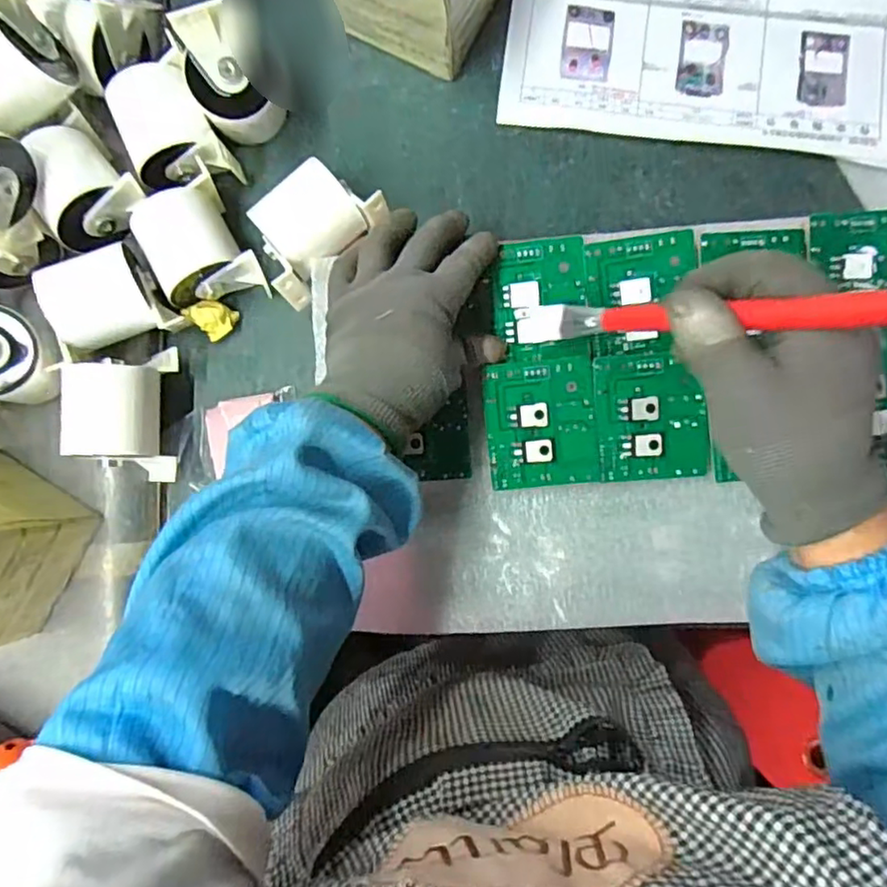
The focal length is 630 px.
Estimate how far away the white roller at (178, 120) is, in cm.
46.9
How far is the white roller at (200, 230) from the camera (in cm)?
45.5
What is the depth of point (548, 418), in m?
0.411
